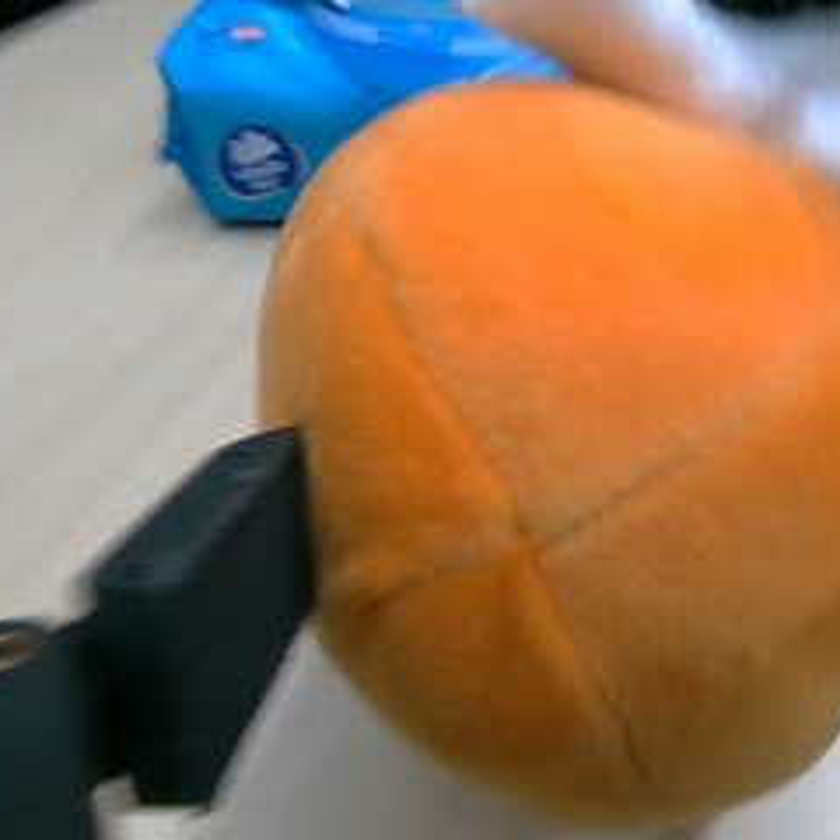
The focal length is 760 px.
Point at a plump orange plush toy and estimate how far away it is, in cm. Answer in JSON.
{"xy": [596, 362], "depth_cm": 7.7}
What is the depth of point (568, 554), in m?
0.076
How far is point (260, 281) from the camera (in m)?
0.290
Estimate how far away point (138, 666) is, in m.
0.061
